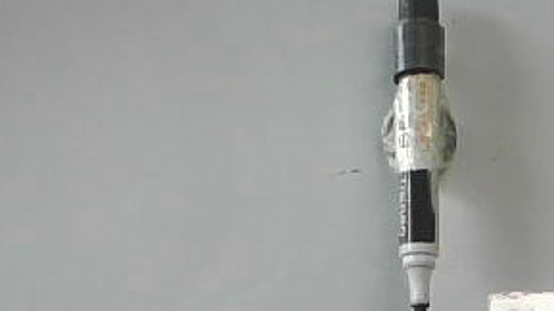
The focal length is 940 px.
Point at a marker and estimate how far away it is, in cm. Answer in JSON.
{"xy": [418, 129], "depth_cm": 35.4}
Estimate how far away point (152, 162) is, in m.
0.38
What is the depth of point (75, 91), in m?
0.39
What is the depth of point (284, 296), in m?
0.37
